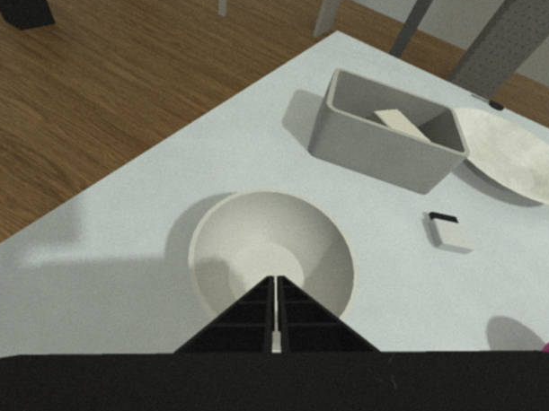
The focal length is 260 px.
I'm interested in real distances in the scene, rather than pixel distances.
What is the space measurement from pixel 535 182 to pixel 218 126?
0.408 meters

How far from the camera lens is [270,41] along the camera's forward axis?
2.371 meters

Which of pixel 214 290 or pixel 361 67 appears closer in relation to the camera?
pixel 214 290

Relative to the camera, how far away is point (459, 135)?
0.262 meters

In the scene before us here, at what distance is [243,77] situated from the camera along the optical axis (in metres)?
1.901

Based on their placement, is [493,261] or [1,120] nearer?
[493,261]

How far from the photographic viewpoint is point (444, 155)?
243 mm

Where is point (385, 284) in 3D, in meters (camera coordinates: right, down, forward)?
(0.089, 0.063, 0.207)

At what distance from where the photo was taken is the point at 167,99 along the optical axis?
1.562 metres

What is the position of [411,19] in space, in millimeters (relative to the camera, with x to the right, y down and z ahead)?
(650, -885, 1247)

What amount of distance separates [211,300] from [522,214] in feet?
1.177

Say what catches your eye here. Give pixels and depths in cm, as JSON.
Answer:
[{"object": "plug", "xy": [449, 233], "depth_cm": 24.1}, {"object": "bowl", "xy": [271, 247], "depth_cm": 19.9}, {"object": "key", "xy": [491, 103], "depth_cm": 47.4}, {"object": "plate", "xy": [510, 156], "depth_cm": 36.9}, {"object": "bin", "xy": [383, 143], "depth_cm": 24.8}]

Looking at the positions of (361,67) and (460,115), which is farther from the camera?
(361,67)

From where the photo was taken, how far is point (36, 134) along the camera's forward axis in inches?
47.25

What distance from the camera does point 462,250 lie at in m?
0.239

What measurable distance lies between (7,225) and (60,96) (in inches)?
32.00

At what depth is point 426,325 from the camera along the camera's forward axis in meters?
0.193

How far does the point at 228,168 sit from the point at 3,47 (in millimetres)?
2197
